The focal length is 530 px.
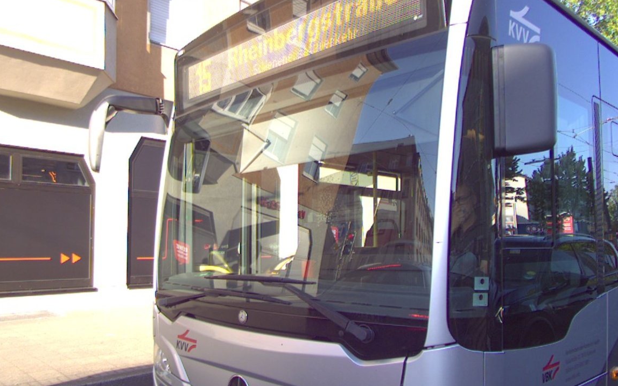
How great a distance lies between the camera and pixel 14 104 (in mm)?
8560

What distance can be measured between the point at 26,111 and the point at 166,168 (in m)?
6.14

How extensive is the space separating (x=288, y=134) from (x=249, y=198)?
1525mm

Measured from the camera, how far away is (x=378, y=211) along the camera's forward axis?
4.79m

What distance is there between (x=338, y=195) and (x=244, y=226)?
48.7 inches

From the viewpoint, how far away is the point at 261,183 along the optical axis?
15.7 feet

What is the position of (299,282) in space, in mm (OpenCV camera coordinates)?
(-60, 498, 3070)

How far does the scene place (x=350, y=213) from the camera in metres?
3.84

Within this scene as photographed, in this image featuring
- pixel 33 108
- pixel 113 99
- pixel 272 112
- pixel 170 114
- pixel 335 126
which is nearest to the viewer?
pixel 335 126

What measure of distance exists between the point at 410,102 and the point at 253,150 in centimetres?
107

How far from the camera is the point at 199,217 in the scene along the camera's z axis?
4111mm

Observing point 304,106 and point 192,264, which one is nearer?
point 304,106

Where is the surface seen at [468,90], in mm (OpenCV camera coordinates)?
(684, -426, 2499)

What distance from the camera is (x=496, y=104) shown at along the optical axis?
252 cm

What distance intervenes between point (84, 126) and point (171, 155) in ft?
21.0

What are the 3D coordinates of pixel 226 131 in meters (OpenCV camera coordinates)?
(-0.60, -0.43, 3.85)

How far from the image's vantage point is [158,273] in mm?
3765

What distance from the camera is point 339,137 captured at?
306cm

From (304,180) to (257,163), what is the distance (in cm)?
171

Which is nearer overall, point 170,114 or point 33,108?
point 170,114

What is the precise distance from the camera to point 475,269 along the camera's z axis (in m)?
2.53

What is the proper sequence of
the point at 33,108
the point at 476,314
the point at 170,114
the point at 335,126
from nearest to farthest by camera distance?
the point at 335,126 < the point at 170,114 < the point at 476,314 < the point at 33,108

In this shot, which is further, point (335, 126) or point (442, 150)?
point (335, 126)
